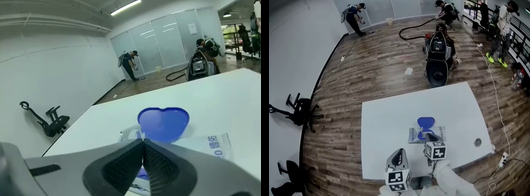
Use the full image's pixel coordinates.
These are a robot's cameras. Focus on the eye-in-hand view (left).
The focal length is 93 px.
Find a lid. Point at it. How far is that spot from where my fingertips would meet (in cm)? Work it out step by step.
Where the fingertips would meet: pixel (138, 138), depth ≈ 10.7 cm
Lid: pixel (163, 122), depth ≈ 18.8 cm
Forward = object depth − fingertip depth = 18.8 − 10.7 = 8.1 cm
Right of the fingertips ≈ 4.8 cm
Down from the fingertips ≈ 0.5 cm
Straight-line distance = √(forward² + right² + down²) = √(8.1² + 4.8² + 0.5²) = 9.4 cm
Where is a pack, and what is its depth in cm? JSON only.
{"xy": [214, 146], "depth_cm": 11.2}
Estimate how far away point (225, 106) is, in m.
0.204
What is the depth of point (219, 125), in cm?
16.8
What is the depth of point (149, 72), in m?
4.392
